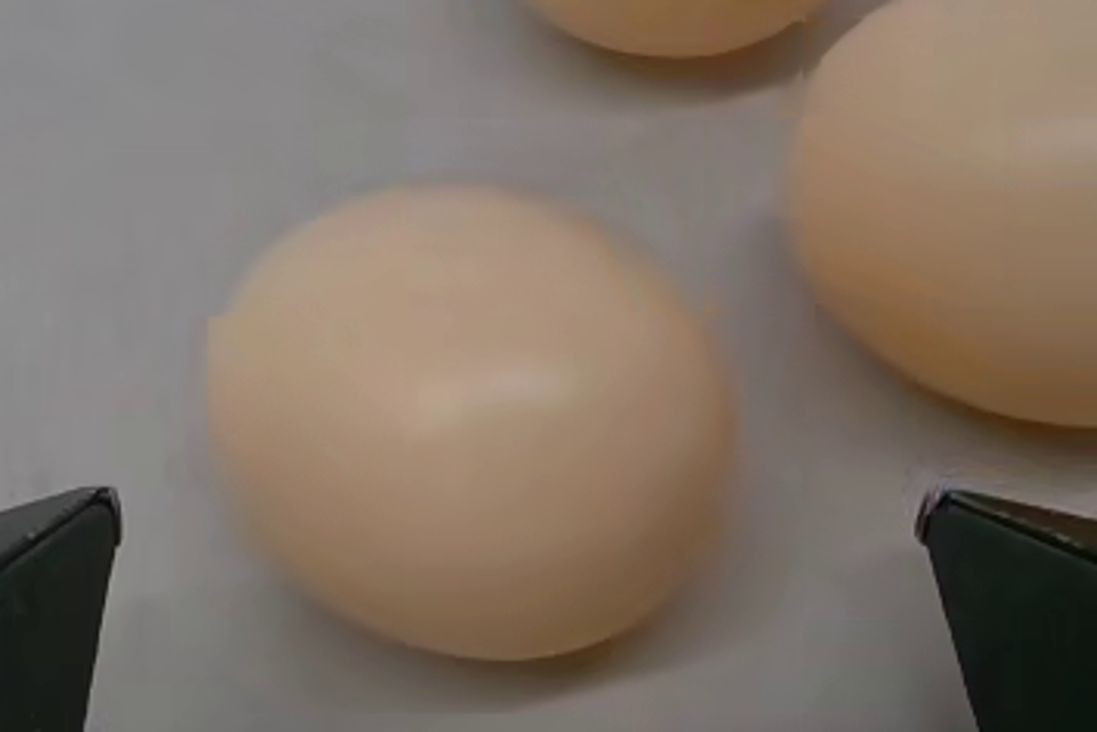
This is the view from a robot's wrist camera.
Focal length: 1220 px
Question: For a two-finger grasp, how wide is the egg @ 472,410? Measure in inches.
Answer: 1.6 in

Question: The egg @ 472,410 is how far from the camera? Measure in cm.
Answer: 9.0 cm

